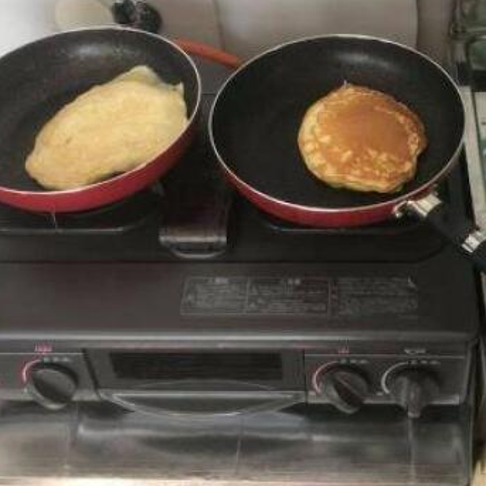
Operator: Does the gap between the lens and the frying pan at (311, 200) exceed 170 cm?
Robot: No.
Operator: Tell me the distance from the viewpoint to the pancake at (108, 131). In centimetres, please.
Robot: It's about 108.6 cm away.
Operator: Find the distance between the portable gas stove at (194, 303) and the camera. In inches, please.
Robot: Depth: 39.6 in.
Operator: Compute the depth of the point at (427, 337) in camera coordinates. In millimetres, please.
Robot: Estimated at 978 mm.
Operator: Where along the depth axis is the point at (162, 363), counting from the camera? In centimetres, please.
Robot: Estimated at 102.7 cm.
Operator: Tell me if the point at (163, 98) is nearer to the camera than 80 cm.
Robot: No.
